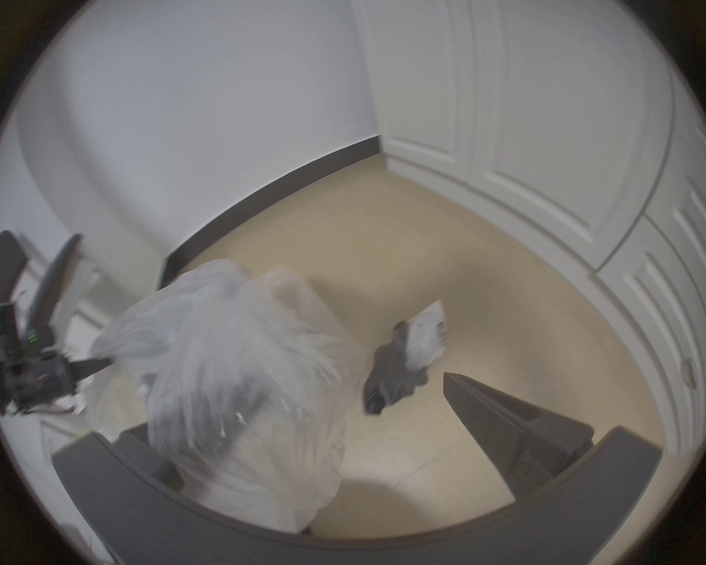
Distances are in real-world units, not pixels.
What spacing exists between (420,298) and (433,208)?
333 mm

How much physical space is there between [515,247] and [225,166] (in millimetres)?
1010

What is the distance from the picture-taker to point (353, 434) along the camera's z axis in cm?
27.6

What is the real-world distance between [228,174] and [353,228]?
56.4cm

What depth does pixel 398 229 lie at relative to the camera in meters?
0.53

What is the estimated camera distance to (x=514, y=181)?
0.33 metres

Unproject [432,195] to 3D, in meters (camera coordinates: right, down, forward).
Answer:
(0.275, -0.303, 0.589)

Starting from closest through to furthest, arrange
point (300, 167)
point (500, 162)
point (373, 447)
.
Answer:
point (373, 447) < point (500, 162) < point (300, 167)

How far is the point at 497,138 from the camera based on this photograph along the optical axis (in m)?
0.29

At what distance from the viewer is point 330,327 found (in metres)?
0.41

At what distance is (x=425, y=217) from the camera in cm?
53.4

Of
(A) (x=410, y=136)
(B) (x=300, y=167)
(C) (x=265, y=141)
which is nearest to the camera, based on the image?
(A) (x=410, y=136)

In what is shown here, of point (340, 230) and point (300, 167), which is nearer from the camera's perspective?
point (340, 230)

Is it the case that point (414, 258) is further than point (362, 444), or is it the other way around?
point (414, 258)

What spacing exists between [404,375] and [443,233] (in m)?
0.40

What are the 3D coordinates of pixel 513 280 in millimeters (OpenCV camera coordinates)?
(374, -7, 361)

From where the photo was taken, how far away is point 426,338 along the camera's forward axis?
276 millimetres

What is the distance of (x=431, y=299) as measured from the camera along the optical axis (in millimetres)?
387

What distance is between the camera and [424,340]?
0.904ft

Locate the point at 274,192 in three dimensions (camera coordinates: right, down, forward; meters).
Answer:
(-0.346, -0.406, 0.756)

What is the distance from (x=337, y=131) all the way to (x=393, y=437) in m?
1.04

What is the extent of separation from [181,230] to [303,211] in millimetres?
547

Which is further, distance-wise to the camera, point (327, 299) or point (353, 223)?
point (353, 223)
